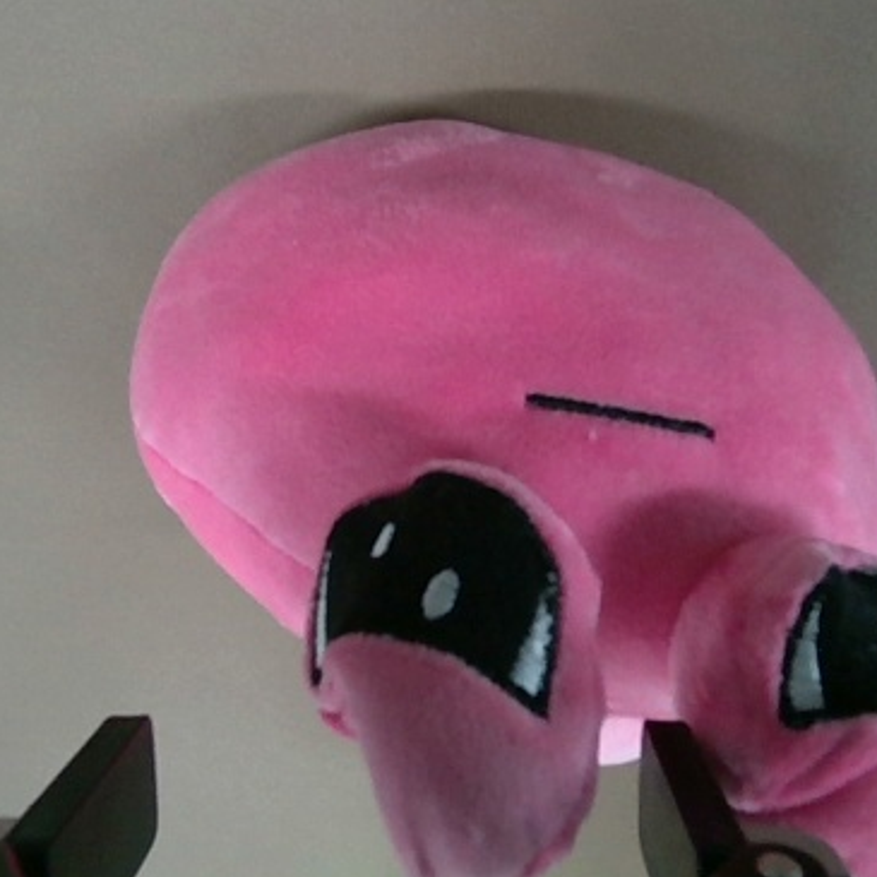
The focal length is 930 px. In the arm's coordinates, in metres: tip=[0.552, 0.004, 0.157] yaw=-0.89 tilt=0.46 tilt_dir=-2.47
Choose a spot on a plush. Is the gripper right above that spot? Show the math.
Plush: pixel (498, 361)
Spot straight below the gripper: (421, 355)
Gap right in the image: about 0.019 m
Gap up in the image: about 0.062 m
Image right, in the arm's axes = (cos(yaw), sin(yaw)) = (cos(-0.89), sin(-0.89)) = (0.629, -0.777)
Image up, in the arm's axes = (-sin(yaw), cos(yaw)) = (0.777, 0.629)
Move = gap right * image right + gap up * image up = 0.019 * (0.629, -0.777) + 0.062 * (0.777, 0.629) = (0.060, 0.024) m
Goal = tip + move = (0.552, 0.004) + (0.060, 0.024) = (0.612, 0.028) m
Distance to move = sqrt(0.060^2 + 0.024^2) = 0.065 m
Lined up (within 0.02 m)? 0.065 >= 0.02, so no
